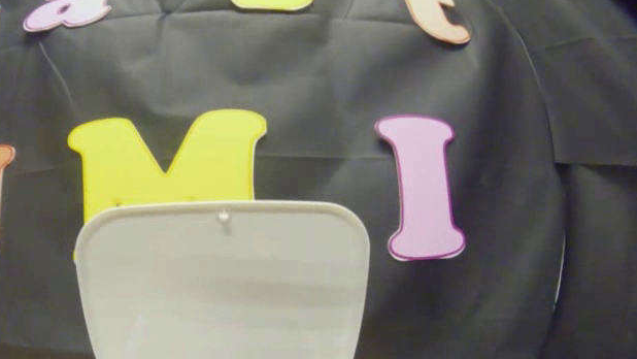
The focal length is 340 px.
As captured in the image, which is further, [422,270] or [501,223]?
[501,223]

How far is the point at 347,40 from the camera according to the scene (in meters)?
0.645

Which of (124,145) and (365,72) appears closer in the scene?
(124,145)

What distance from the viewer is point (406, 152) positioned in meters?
0.599

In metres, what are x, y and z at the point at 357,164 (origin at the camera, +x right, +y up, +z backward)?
(0.068, 0.032, -0.582)

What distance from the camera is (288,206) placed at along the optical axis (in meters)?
0.194

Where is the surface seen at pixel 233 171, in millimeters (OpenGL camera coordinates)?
(-135, 16, -524)

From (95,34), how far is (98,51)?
0.059 metres

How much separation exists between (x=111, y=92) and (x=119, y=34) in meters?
0.167

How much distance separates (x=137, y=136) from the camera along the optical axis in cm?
49.3

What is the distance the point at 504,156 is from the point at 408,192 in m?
0.294

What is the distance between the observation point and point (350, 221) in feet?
0.678

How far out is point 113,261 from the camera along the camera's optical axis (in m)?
0.157

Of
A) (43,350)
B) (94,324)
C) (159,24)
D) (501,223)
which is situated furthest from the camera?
(501,223)

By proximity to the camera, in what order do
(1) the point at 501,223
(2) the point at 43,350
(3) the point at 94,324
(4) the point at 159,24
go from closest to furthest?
(3) the point at 94,324, (2) the point at 43,350, (4) the point at 159,24, (1) the point at 501,223

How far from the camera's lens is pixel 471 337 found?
2.006ft

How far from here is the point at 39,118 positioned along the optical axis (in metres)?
0.444

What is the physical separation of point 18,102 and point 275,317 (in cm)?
65.7

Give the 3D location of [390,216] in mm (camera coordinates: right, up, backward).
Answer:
(127, -67, -572)

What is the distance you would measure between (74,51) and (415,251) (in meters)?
0.782

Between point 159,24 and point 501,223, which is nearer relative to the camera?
point 159,24

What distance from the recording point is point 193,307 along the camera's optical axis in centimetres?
17.4

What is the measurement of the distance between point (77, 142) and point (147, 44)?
257 millimetres
